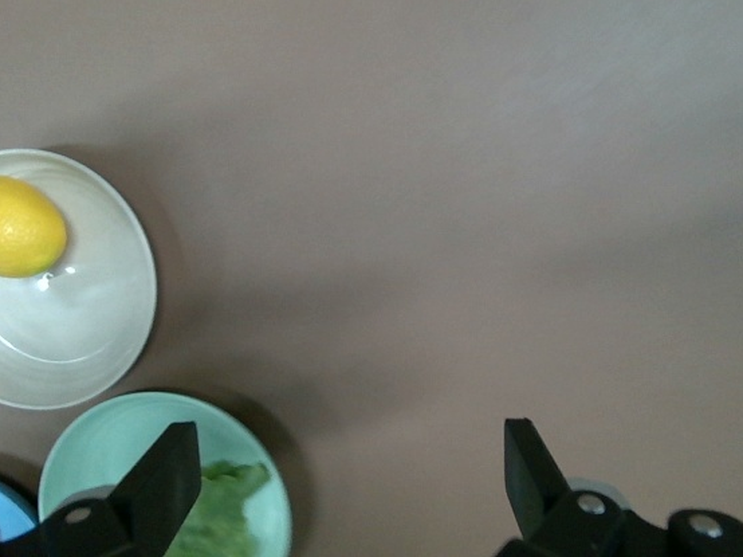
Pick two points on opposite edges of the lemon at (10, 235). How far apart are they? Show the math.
Physical size: about 6.8 cm
Opposite edges: (10, 177), (10, 277)
Apparent size = 277 - 177 = 100 px
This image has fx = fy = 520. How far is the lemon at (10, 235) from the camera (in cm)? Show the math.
Distance from the camera = focal length * physical size / apparent size = 520 * 6.8 / 100 = 35.4 cm
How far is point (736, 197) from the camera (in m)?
0.360
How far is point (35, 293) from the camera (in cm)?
40.0
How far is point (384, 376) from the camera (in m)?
0.391
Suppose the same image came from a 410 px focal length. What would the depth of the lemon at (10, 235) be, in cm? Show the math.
Distance from the camera = focal length * physical size / apparent size = 410 * 6.8 / 100 = 27.9 cm
